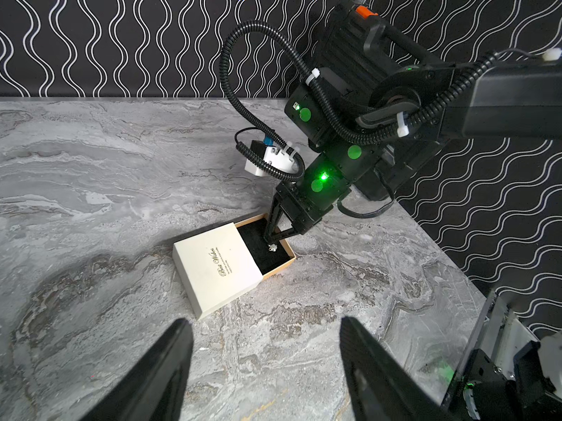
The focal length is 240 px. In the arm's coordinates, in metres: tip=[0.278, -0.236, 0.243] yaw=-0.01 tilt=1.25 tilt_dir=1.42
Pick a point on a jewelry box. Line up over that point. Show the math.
Jewelry box: pixel (216, 267)
Going straight down, the gripper lands at: (186, 396)
Error right in the image ≈ 0.005 m
Error up in the image ≈ 0.124 m
Image right, in the arm's axes = (cos(yaw), sin(yaw)) = (cos(-0.01), sin(-0.01)) = (1.000, -0.010)
Image up, in the arm's axes = (-sin(yaw), cos(yaw)) = (0.010, 1.000)
Move = error right × image right + error up × image up = 0.005 × (1.000, -0.010) + 0.124 × (0.010, 1.000) = (0.006, 0.124) m
Goal = tip + move = (0.278, -0.236) + (0.006, 0.124) = (0.284, -0.112) m
Length of the move = √(0.006² + 0.124²) = 0.124 m
Lined up before moving (within 0.02 m)? 0.124 ≥ 0.02, so no
